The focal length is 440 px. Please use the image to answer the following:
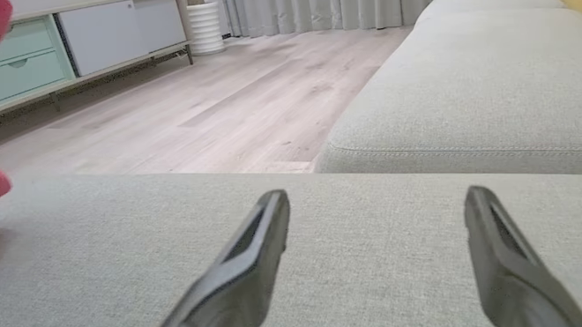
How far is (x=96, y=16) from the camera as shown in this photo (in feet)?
7.925

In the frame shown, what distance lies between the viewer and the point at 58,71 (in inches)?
89.11

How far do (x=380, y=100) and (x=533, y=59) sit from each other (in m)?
0.303

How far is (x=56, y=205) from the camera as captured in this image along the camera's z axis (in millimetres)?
479

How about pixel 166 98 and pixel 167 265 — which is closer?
pixel 167 265

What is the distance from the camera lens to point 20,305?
32.1 cm

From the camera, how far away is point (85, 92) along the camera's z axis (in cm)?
278.2

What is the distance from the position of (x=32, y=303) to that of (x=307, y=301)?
0.628ft

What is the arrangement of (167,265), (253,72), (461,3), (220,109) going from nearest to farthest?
1. (167,265)
2. (461,3)
3. (220,109)
4. (253,72)

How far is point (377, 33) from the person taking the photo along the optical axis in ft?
10.436

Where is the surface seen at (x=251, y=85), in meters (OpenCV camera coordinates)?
(-0.194, -0.401, 2.335)

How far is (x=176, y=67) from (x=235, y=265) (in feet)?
10.289

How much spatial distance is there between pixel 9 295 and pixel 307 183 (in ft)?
0.784

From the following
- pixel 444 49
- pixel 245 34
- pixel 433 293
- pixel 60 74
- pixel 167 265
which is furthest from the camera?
pixel 245 34

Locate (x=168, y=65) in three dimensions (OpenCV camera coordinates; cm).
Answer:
(-81.0, -66.4, 316.0)

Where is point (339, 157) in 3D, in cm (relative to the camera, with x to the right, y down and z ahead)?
(6.9, -0.9, 61.9)

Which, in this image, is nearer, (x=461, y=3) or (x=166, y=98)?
(x=461, y=3)

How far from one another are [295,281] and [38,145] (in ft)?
6.489

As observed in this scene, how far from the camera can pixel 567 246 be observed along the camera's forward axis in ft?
0.849

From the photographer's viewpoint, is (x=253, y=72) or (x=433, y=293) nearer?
(x=433, y=293)

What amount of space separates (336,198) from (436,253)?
0.122 metres

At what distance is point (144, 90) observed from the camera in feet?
8.540

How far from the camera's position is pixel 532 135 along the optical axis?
51.3 cm
